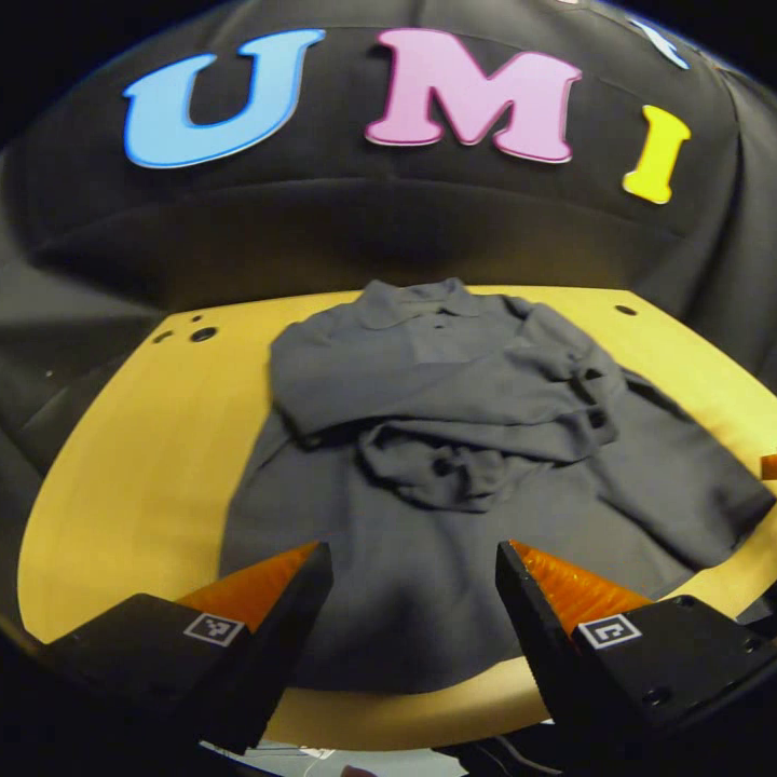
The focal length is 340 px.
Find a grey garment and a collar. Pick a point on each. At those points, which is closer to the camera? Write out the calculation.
Grey garment: pixel (463, 435), depth ≈ 26.6 cm
Collar: pixel (386, 305), depth ≈ 51.6 cm
Depths: 26.6 < 51.6
Closer to the camera: grey garment
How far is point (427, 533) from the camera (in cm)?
22.8
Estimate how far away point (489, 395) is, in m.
0.292
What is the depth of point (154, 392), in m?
0.378
